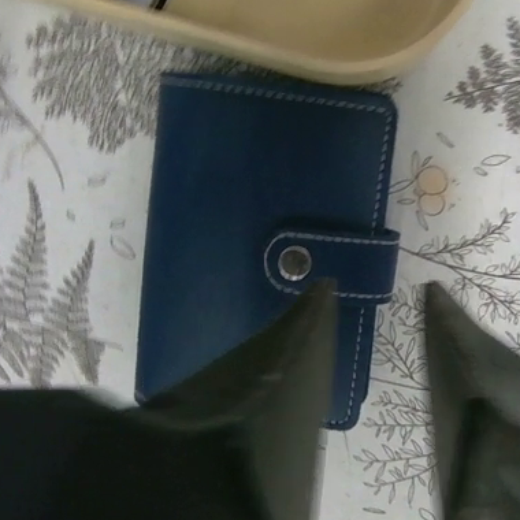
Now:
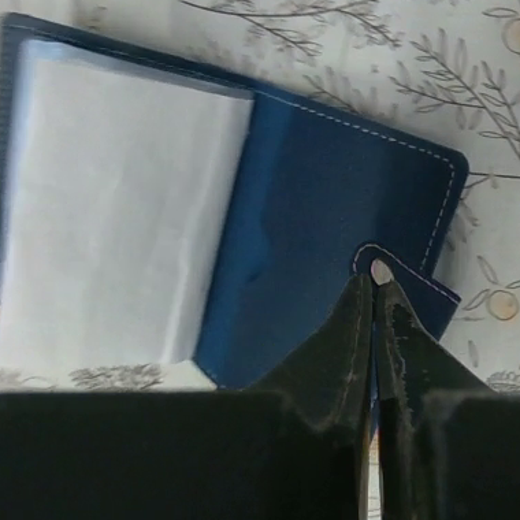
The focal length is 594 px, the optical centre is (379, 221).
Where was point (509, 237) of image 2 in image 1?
out of view
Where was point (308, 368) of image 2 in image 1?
on the gripper
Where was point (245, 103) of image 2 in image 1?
hidden
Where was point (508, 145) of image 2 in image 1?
out of view
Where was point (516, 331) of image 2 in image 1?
out of view
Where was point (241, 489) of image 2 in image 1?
on the gripper
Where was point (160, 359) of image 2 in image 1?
out of view
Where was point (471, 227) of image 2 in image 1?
out of view
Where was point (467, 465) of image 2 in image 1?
on the gripper
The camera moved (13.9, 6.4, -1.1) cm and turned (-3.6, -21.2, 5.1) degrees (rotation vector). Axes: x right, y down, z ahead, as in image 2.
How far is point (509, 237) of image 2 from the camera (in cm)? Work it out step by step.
In image 1: out of view, so can't triangulate
Depth ≈ 17.2 cm
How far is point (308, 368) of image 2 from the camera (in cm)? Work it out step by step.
In image 1: it moves with the camera, so can't triangulate
Depth ≈ 8.9 cm
